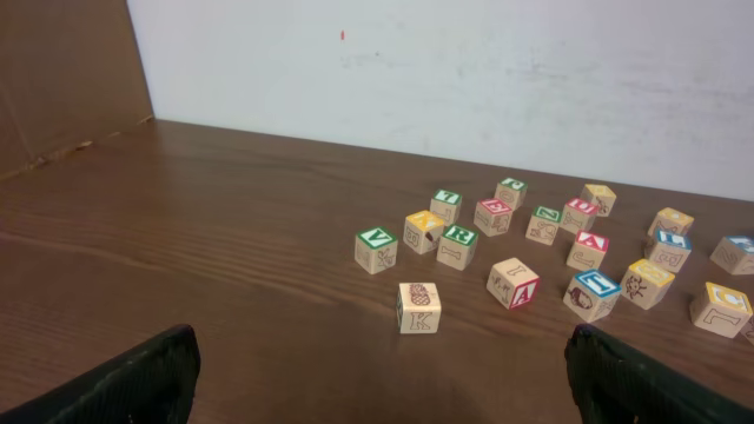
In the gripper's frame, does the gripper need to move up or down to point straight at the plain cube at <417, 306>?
Down.
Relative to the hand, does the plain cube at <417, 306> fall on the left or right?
Right.
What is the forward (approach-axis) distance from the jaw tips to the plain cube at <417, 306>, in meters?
0.162 meters.
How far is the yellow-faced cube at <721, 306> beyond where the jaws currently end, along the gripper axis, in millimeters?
182 millimeters.
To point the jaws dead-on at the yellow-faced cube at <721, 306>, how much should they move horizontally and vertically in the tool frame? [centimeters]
Right 28.8 centimeters and down 13.9 centimeters.
